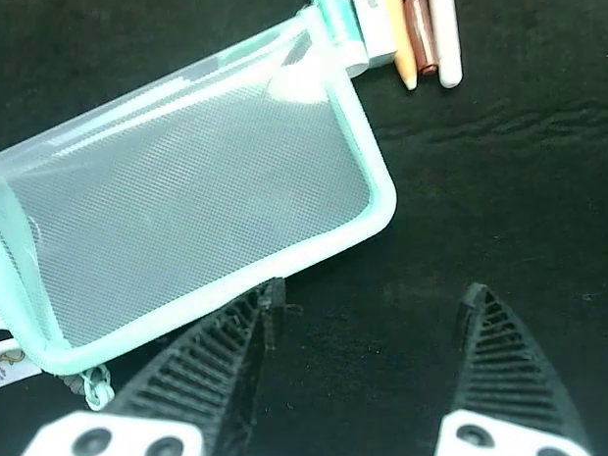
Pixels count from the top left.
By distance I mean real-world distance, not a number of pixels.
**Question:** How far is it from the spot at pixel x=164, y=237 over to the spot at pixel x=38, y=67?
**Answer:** 7.0 in.

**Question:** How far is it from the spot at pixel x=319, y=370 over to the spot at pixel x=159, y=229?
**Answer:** 5.1 in.

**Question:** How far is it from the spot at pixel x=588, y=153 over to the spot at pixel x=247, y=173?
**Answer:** 7.9 in.

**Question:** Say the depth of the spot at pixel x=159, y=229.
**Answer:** 7.7 in.

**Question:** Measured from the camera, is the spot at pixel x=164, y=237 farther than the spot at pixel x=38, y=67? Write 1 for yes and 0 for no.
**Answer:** 0

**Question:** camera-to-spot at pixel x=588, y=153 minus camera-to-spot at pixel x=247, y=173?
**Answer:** 2.5 in.

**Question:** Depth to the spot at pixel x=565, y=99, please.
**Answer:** 10.2 in.

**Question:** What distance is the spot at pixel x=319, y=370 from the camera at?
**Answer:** 10.4 in.

